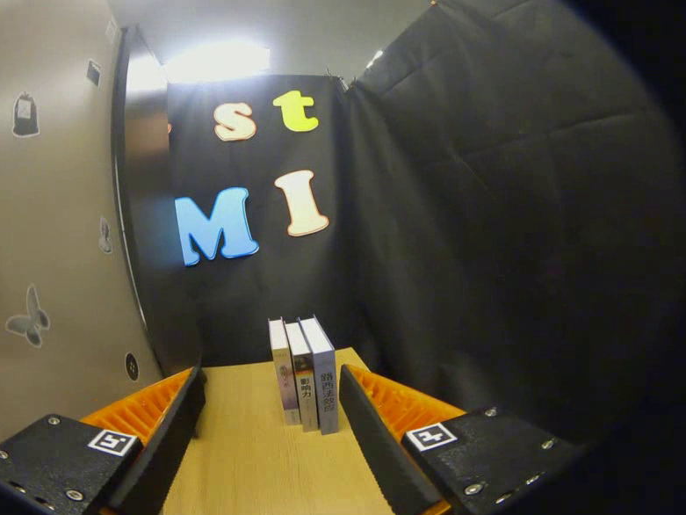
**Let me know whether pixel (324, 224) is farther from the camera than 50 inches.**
no

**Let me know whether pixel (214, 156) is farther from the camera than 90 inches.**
no

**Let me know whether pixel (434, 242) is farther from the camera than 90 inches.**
no

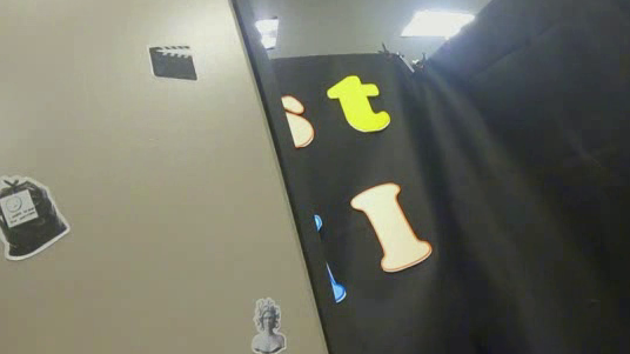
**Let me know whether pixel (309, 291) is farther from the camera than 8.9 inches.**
yes

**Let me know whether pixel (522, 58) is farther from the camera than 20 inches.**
yes

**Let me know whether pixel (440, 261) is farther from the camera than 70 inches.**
no

